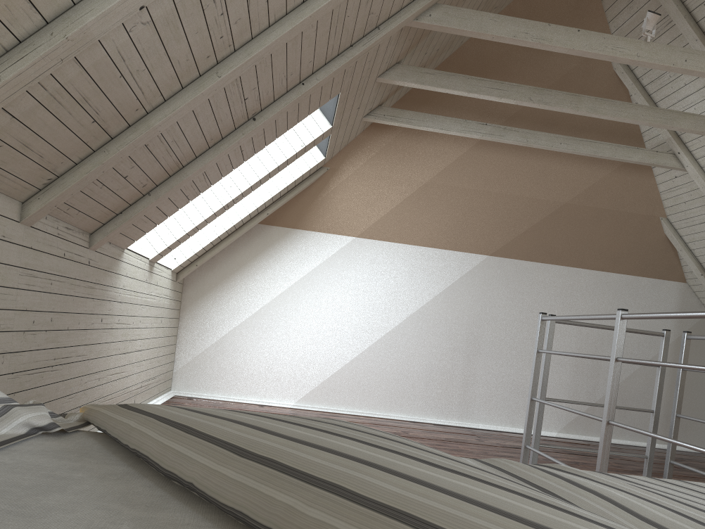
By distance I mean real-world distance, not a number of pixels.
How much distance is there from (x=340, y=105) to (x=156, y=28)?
70.5 inches

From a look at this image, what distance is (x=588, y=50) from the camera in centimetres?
270

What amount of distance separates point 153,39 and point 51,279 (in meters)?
0.91

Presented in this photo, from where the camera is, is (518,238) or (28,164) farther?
(518,238)

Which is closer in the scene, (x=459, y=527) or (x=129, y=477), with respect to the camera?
(x=459, y=527)

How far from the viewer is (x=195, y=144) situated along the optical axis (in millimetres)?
2298

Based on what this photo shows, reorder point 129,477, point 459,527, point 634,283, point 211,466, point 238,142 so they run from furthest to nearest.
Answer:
point 634,283 → point 238,142 → point 129,477 → point 211,466 → point 459,527

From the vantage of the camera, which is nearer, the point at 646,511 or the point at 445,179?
the point at 646,511

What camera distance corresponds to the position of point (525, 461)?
123 inches

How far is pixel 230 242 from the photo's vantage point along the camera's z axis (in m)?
4.22

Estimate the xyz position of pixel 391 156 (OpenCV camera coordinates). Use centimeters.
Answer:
(26, -71, 428)

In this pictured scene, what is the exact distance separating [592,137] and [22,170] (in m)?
3.61

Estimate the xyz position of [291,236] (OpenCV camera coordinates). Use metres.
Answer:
(-0.44, -0.20, 4.54)

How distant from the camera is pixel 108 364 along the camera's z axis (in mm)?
2735

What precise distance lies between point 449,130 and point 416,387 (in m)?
1.84

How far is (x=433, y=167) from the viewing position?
4.32m

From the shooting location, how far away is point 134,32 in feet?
4.72

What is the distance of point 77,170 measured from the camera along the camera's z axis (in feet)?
5.86

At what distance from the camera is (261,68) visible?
2.11m

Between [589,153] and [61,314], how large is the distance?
3183 millimetres

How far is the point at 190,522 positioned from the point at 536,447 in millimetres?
3049

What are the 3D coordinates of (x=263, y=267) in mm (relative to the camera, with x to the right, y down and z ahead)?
(-642, 26, 4497)

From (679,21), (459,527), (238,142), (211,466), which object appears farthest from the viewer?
(679,21)
